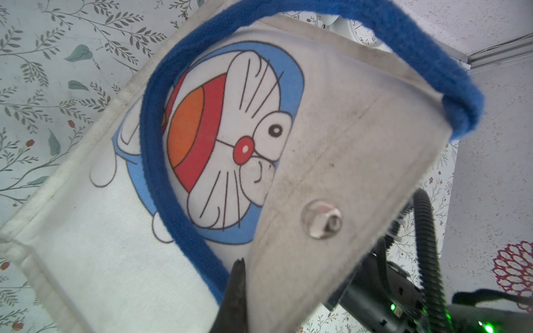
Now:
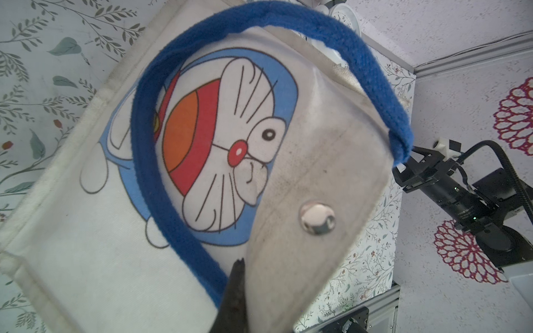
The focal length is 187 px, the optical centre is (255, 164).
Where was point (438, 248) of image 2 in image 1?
[498, 278]
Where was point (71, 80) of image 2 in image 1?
[83, 84]
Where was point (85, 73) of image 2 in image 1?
[95, 77]
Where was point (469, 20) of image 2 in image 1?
out of view
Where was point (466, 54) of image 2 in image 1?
out of view
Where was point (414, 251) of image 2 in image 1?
[463, 278]
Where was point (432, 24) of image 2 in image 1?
out of view
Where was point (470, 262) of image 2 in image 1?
out of view
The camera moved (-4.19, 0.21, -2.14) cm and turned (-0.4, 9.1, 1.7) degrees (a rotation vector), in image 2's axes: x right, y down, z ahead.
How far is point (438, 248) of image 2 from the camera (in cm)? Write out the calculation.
Match in image 1: (498, 278)
Lens distortion: small, but non-square pixels can throw off triangulation
Depth by eye ≈ 61.8 cm
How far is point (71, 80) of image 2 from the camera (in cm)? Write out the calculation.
Match in image 1: (83, 84)
Lens distortion: small
Corrected for the turn = (83, 84) rotated by (0.4, -9.1, -1.7) degrees = (14, 74)
Disparity in x = 14 − 71 = -57 px
Pixels from centre = 14 − 255 = -241 px
Depth = (focal length × move right − pixels from centre × move ahead) / disparity = (187 × (-4.19) − (-241) × (-2.14)) / (-57) = (-783.53 − 515.74) / (-57) = -1299.27 / (-57) = 22.8 cm
